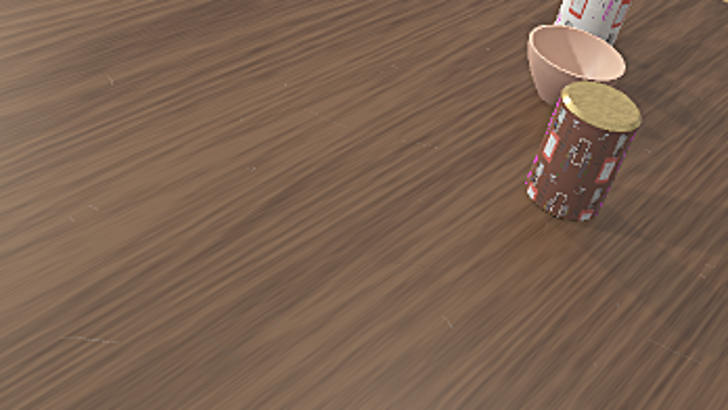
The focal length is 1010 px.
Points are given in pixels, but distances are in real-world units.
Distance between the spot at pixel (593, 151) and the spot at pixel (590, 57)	26 centimeters
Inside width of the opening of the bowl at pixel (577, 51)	10 centimeters
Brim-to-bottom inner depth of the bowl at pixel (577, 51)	5 centimeters
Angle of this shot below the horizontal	38°
